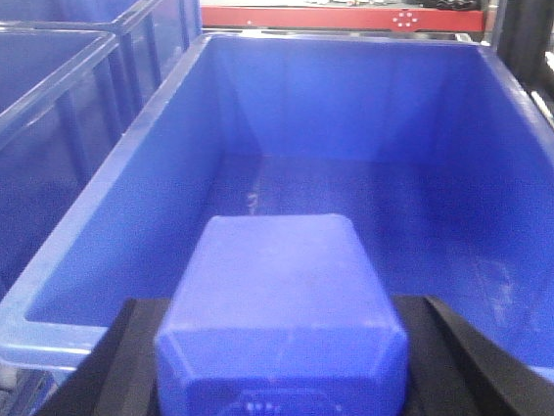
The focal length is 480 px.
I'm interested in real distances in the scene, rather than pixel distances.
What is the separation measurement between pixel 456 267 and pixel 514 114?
0.163m

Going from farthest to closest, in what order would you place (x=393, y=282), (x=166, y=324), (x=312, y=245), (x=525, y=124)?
1. (x=393, y=282)
2. (x=525, y=124)
3. (x=312, y=245)
4. (x=166, y=324)

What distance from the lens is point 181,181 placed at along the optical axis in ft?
1.638

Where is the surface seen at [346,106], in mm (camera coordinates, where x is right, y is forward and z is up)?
(91, 629, 133)

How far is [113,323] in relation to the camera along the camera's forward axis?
108mm

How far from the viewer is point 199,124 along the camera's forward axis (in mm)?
551

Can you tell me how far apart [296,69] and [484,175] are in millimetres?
258

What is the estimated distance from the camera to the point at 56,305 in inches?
11.23

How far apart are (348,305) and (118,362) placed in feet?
0.161

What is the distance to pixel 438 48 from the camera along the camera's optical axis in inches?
22.77

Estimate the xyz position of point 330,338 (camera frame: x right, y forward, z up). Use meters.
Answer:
(0.008, 0.070, -0.019)

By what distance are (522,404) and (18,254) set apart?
47.3 cm

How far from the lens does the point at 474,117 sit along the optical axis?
556 millimetres

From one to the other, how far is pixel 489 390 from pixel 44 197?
0.496 m

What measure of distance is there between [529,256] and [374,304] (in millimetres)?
376

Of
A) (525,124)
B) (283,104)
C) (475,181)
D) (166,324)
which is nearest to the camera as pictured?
(166,324)

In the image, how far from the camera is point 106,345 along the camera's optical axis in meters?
0.099

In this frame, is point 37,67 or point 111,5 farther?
point 111,5

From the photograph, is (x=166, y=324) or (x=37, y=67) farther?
(x=37, y=67)

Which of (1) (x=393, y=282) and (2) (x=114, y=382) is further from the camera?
(1) (x=393, y=282)

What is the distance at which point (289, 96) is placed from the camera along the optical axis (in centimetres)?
62.9

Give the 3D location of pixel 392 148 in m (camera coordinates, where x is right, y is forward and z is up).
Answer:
(0.156, 0.656, 0.081)

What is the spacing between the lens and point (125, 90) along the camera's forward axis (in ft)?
2.195
